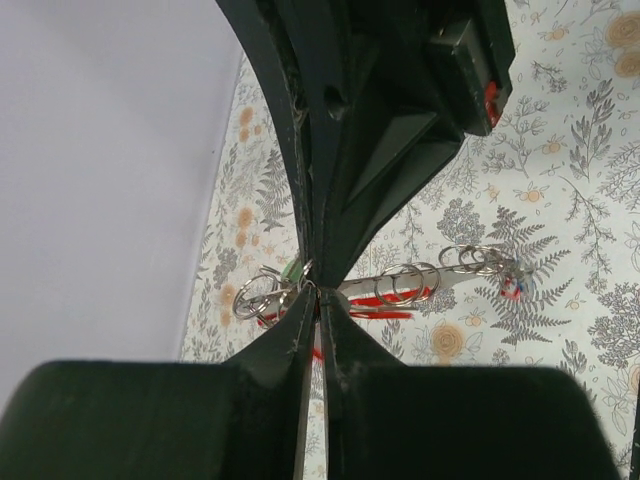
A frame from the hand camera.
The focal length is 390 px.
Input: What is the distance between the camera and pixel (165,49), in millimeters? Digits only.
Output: 723
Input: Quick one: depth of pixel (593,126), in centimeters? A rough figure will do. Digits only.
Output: 41
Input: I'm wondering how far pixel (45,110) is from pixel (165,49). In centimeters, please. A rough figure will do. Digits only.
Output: 25
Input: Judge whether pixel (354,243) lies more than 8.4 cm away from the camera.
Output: yes
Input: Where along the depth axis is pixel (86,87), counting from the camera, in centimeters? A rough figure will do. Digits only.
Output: 62
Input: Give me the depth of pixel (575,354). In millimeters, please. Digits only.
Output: 383
